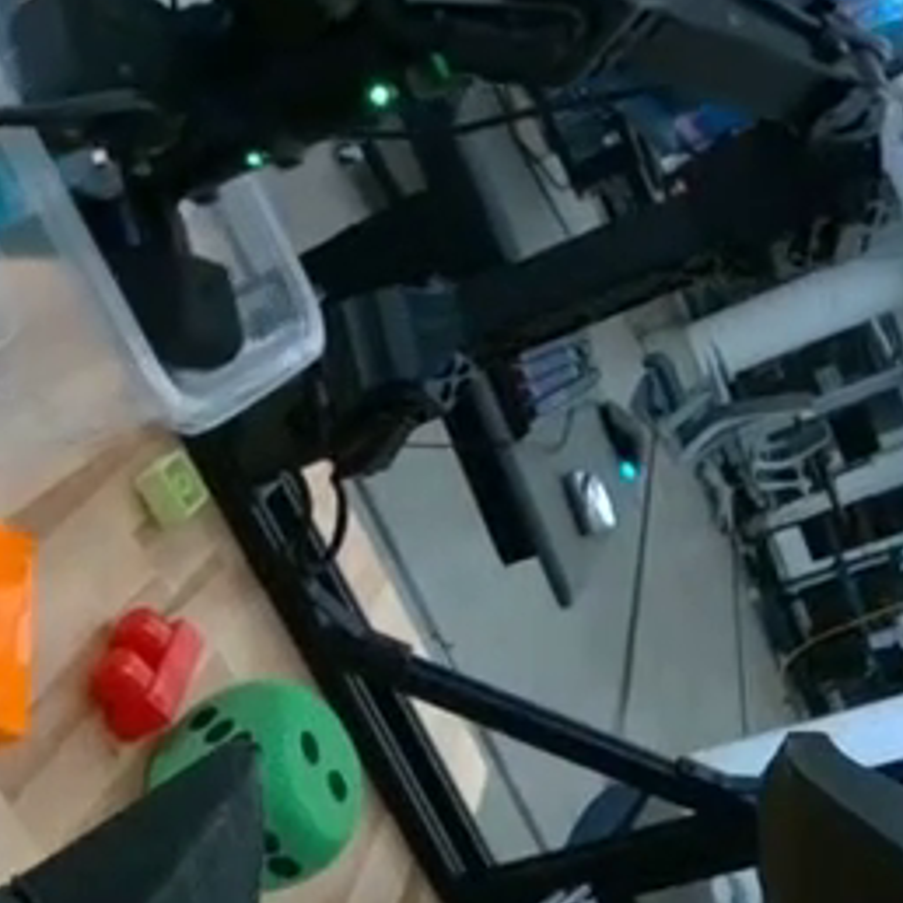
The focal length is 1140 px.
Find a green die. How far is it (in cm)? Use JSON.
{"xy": [267, 712], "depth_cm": 55.2}
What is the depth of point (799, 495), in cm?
504.9
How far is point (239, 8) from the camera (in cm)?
38.1
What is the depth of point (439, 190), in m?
1.05
